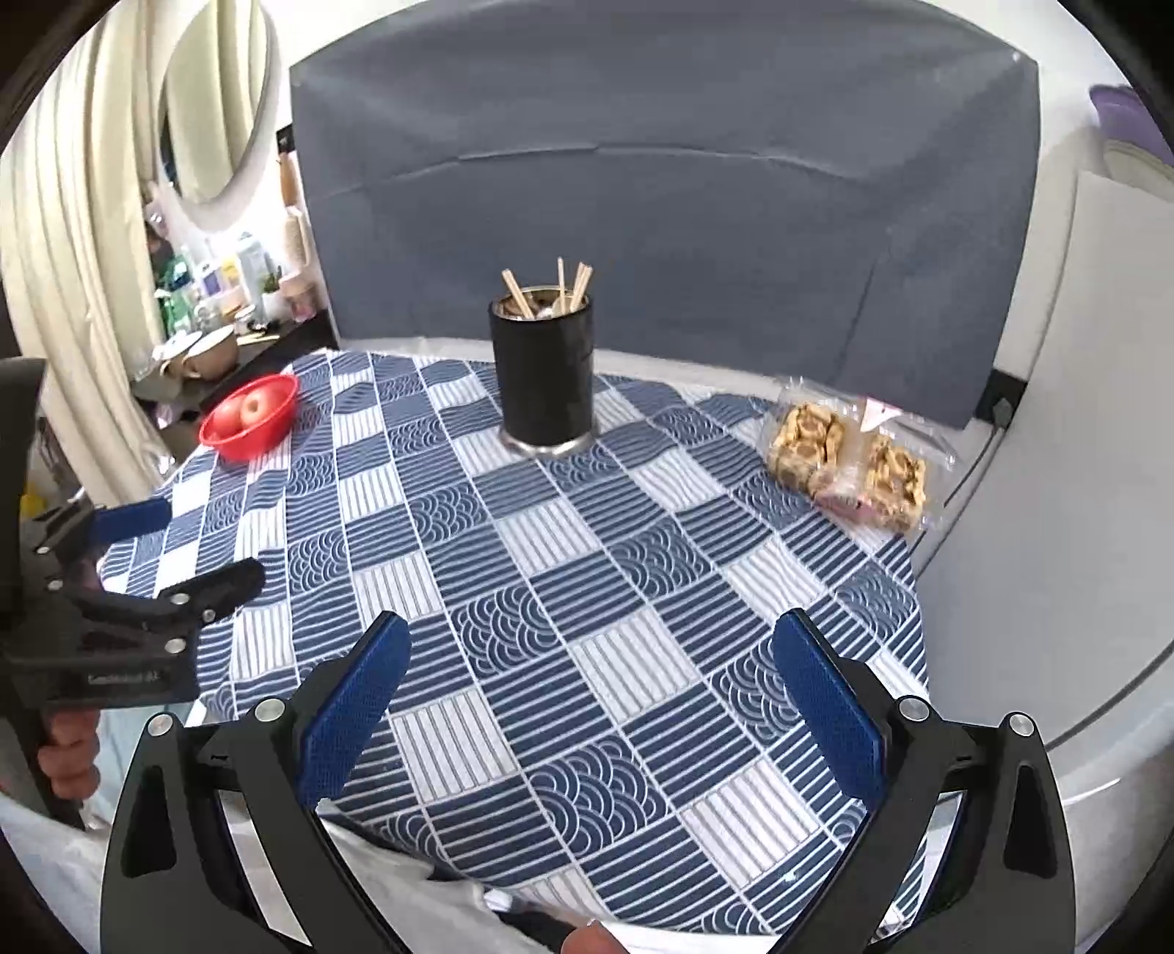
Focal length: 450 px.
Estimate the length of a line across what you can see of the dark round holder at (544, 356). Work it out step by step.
Physical span ~ 9.7 cm
Edge pixels: (497, 377), (591, 375)
Apparent span = sqrt((591 - 497)**2 + (377 - 375)**2) = 94 px
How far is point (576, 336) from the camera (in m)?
0.416
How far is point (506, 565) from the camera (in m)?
0.386
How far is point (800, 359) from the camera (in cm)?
55.7
